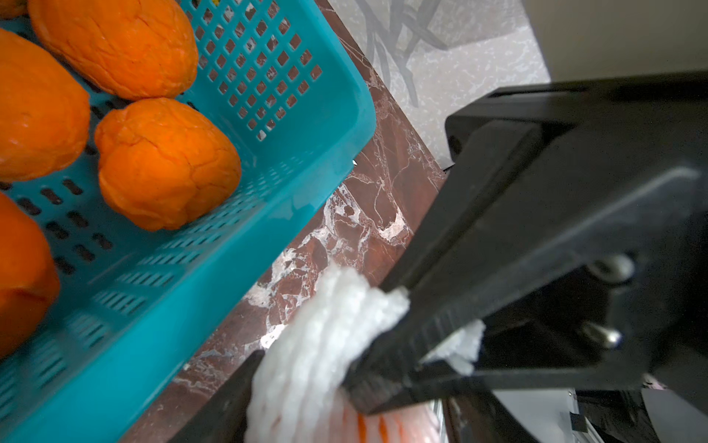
If this image were displayed mirrored, would the orange at (170,162) show up on the right or left half? right
If one sentence says the blue basket at (119,366) is not left of centre and another says the blue basket at (119,366) is not right of centre, which sentence is correct, the second or the first? the second
